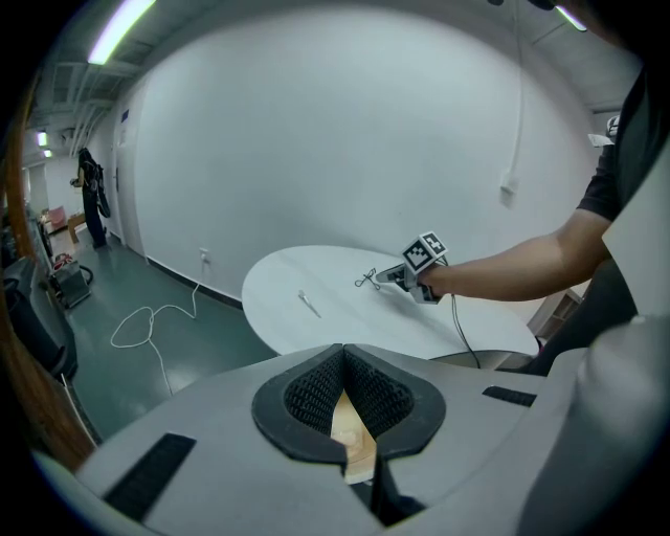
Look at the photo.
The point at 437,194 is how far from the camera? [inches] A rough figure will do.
It's about 25in away.
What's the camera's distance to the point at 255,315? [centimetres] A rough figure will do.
Maybe 29cm.
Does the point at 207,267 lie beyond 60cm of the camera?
Yes.
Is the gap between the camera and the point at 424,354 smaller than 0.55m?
Yes.
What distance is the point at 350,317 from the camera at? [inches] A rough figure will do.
Maybe 14in.
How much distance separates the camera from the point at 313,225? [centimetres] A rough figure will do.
I'd say 80cm.
